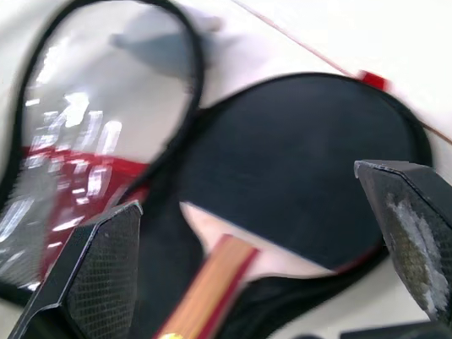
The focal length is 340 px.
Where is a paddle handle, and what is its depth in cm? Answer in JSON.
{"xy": [194, 322], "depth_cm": 18.2}
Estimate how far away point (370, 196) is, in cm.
9.8
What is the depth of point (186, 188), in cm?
23.8
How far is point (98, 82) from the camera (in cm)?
33.0
